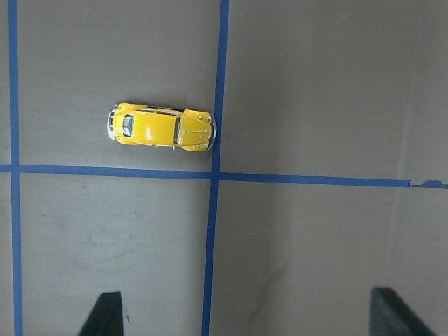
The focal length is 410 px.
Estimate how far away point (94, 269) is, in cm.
51.8
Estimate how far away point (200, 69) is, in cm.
48.7
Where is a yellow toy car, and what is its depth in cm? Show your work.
Pixel: (133, 124)
Edges: (106, 121), (215, 133)
Apparent size = sqrt((215 - 106)^2 + (133 - 121)^2) = 110 px
Real size ≈ 12.9 cm
Depth = focal length * real size / apparent size = 410 * 12.9 / 110 = 48.1 cm
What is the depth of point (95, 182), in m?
0.50
